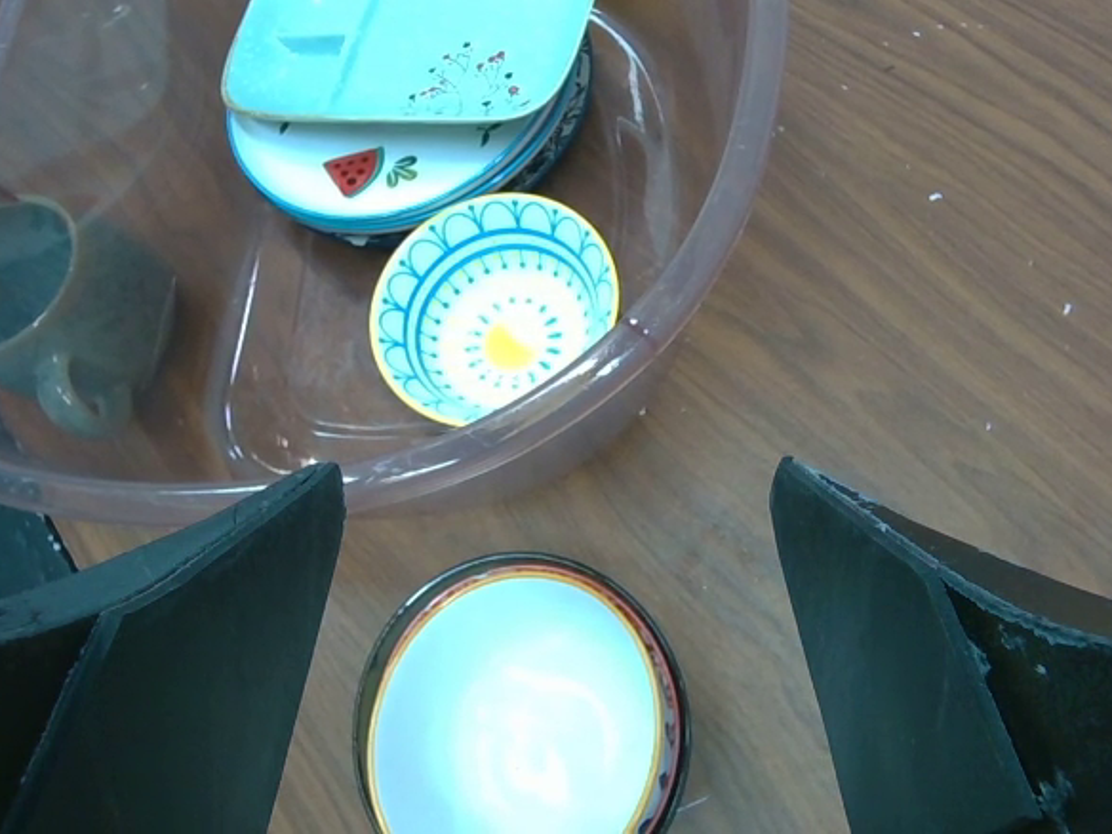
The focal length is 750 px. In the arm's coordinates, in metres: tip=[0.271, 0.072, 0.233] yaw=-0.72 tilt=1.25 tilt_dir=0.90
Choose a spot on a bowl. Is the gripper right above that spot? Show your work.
Bowl: at (522, 695)
Spot straight below the gripper: (634, 596)
Error right in the image ≈ -0.042 m
Error up in the image ≈ -0.043 m
Image right, in the arm's axes = (cos(yaw), sin(yaw)) = (cos(-0.72), sin(-0.72)) = (0.752, -0.659)
Image up, in the arm's axes = (-sin(yaw), cos(yaw)) = (0.659, 0.752)
Move = error right * image right + error up * image up = -0.042 * (0.752, -0.659) + (-0.043) * (0.659, 0.752) = (-0.060, -0.005) m
New position = tip + move = (0.271, 0.072) + (-0.060, -0.005) = (0.211, 0.067) m
Length of the move = sqrt((-0.060)^2 + (-0.005)^2) = 0.060 m
Lined up (within 0.02 m)? 0.060 >= 0.02, so no
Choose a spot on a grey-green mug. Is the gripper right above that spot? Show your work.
Grey-green mug: at (71, 328)
Spot straight below the gripper: (634, 596)
Error right in the image ≈ -0.272 m
Error up in the image ≈ 0.126 m
Image right, in the arm's axes = (cos(yaw), sin(yaw)) = (cos(-0.72), sin(-0.72)) = (0.752, -0.659)
Image up, in the arm's axes = (-sin(yaw), cos(yaw)) = (0.659, 0.752)
Move = error right * image right + error up * image up = -0.272 * (0.752, -0.659) + 0.126 * (0.659, 0.752) = (-0.122, 0.274) m
New position = tip + move = (0.271, 0.072) + (-0.122, 0.274) = (0.149, 0.346) m
Length of the move = sqrt((-0.122)^2 + 0.274^2) = 0.300 m
Lined up (within 0.02 m)? 0.300 >= 0.02, so no
